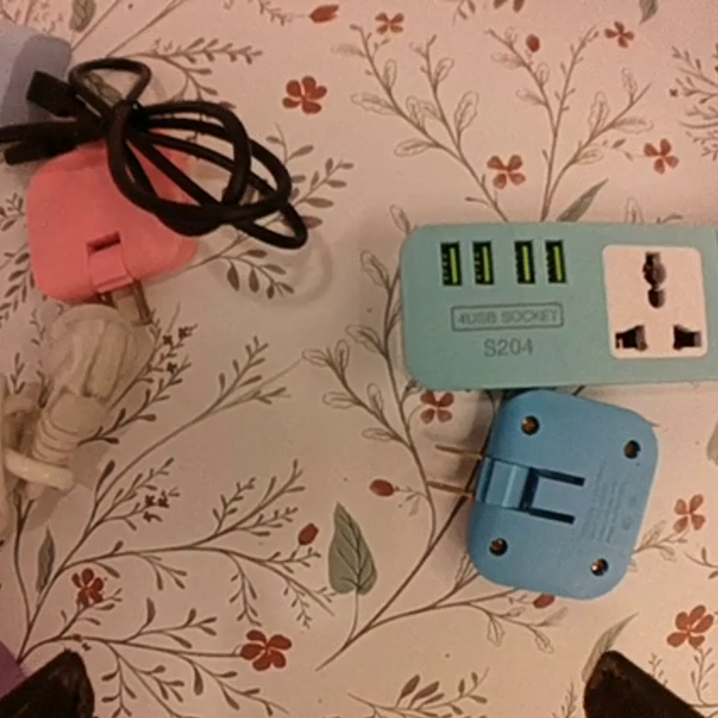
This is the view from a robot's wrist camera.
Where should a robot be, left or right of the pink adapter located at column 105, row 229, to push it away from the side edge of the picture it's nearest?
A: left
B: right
A: left
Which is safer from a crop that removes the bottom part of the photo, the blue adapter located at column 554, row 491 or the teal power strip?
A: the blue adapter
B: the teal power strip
B: the teal power strip
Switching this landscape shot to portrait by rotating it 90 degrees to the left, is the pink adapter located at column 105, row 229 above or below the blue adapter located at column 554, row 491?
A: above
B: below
B: below
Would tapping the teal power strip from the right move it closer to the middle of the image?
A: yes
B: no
A: yes
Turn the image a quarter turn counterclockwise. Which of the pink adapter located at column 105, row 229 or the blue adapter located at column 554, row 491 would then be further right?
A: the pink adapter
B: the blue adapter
B: the blue adapter
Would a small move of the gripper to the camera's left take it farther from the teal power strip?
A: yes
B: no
A: yes
